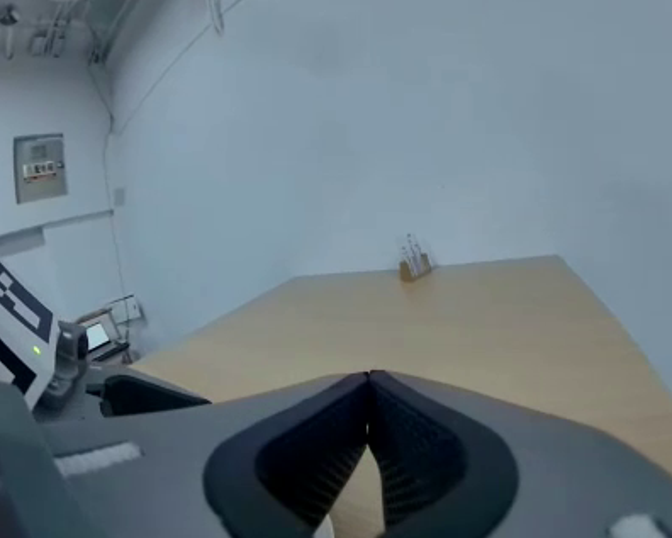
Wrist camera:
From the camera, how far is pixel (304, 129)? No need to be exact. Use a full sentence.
Pixel (304, 129) lies at roughly 31 in from the camera.
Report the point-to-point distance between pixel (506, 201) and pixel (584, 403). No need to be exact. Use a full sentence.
The direct distance between pixel (506, 201) and pixel (584, 403) works out to 21 in.
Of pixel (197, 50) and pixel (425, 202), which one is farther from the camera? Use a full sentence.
Seen from the camera, of pixel (425, 202) and pixel (197, 50) the further one is pixel (197, 50).
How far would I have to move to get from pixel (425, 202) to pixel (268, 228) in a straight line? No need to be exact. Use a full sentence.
Taking depth into account, pixel (425, 202) and pixel (268, 228) are 24 in apart.
